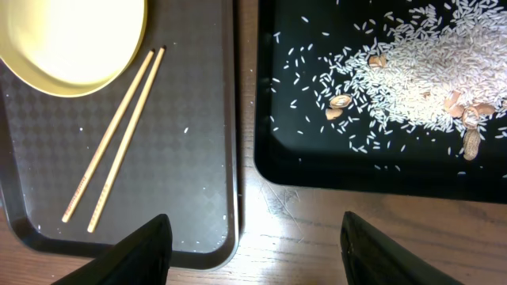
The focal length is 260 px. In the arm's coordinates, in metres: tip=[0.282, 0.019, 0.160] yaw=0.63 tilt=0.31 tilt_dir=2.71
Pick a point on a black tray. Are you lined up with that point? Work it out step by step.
Black tray: at (309, 159)
Where the gripper would land: (277, 149)
Offset right in the picture ≈ 0.032 m
Offset up in the picture ≈ -0.009 m
Picture right, in the arm's axes = (cos(yaw), sin(yaw)) = (cos(0.63), sin(0.63)) = (0.808, 0.589)
Picture up, in the arm's axes = (-sin(yaw), cos(yaw)) = (-0.589, 0.808)
Move = offset right × picture right + offset up × picture up = 0.032 × (0.808, 0.589) + (-0.009) × (-0.589, 0.808) = (0.031, 0.012) m
New position = tip + move = (0.282, 0.019) + (0.031, 0.012) = (0.313, 0.031) m
Length of the move = √(0.031² + 0.012²) = 0.033 m
Lined up (within 0.02 m)? 0.033 ≥ 0.02, so no
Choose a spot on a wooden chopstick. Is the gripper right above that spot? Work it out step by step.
Wooden chopstick: at (113, 125)
Where the gripper would land: (277, 149)
Offset right in the picture ≈ -0.182 m
Offset up in the picture ≈ 0.020 m
Picture right, in the arm's axes = (cos(yaw), sin(yaw)) = (cos(0.63), sin(0.63)) = (0.808, 0.589)
Picture up, in the arm's axes = (-sin(yaw), cos(yaw)) = (-0.589, 0.808)
Move = offset right × picture right + offset up × picture up = -0.182 × (0.808, 0.589) + 0.020 × (-0.589, 0.808) = (-0.159, -0.091) m
New position = tip + move = (0.282, 0.019) + (-0.159, -0.091) = (0.123, -0.072) m
Length of the move = √((-0.159)² + (-0.091)²) = 0.183 m
Lined up (within 0.02 m)? 0.183 ≥ 0.02, so no
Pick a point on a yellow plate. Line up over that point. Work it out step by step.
Yellow plate: at (71, 39)
Where the gripper would land: (277, 149)
Offset right in the picture ≈ -0.222 m
Offset up in the picture ≈ 0.111 m
Picture right, in the arm's axes = (cos(yaw), sin(yaw)) = (cos(0.63), sin(0.63)) = (0.808, 0.589)
Picture up, in the arm's axes = (-sin(yaw), cos(yaw)) = (-0.589, 0.808)
Move = offset right × picture right + offset up × picture up = -0.222 × (0.808, 0.589) + 0.111 × (-0.589, 0.808) = (-0.245, -0.041) m
New position = tip + move = (0.282, 0.019) + (-0.245, -0.041) = (0.037, -0.022) m
Length of the move = √((-0.245)² + (-0.041)²) = 0.248 m
Lined up to begin with (within 0.02 m)? 0.248 ≥ 0.02, so no
